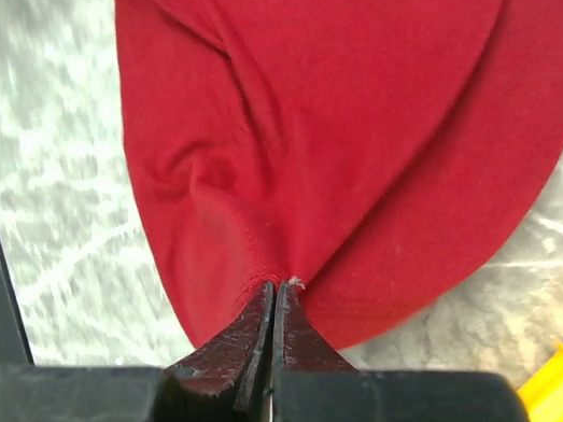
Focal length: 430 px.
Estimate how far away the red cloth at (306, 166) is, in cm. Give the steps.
True size ≈ 28.6 cm
Opposite edges: (128, 166), (553, 166)
Size in pixels = 553 − 128 = 425 px
Distance from the camera = focal length × true size / size in pixels = 430 × 28.6 / 425 = 28.9 cm
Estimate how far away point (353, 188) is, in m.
0.272
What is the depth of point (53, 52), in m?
0.347
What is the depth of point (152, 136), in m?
0.307
